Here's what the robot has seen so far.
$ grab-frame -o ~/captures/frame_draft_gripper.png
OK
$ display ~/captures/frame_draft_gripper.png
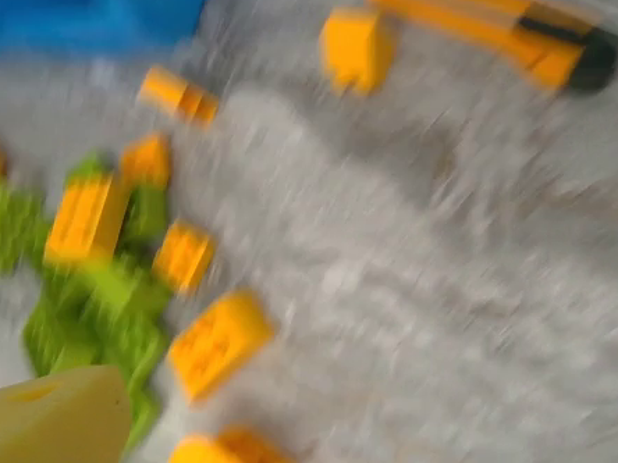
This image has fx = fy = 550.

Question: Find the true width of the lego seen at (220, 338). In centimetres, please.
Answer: Roughly 3.5 cm

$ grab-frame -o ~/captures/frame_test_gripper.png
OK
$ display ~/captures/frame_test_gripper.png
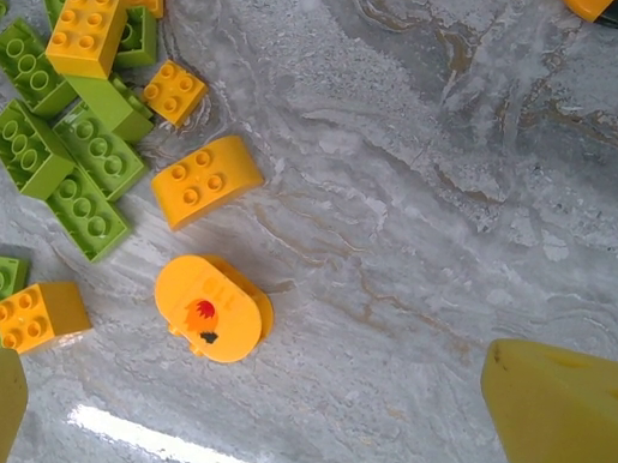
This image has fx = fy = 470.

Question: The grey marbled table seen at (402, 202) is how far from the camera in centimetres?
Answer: Roughly 26.1 cm

